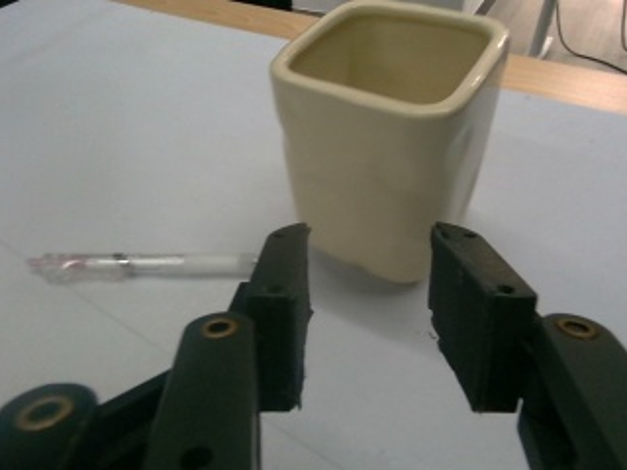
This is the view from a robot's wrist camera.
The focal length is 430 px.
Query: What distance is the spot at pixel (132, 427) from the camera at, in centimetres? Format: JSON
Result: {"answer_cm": 6.4}
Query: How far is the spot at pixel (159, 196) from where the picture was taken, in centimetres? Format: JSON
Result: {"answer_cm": 28.8}
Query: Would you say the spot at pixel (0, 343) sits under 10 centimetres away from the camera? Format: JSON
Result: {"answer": false}
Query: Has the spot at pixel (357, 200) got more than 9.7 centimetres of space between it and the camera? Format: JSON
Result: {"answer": true}
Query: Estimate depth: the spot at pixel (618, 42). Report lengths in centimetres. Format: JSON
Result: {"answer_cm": 153.2}
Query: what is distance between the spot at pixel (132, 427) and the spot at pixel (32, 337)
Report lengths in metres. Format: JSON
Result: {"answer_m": 0.203}
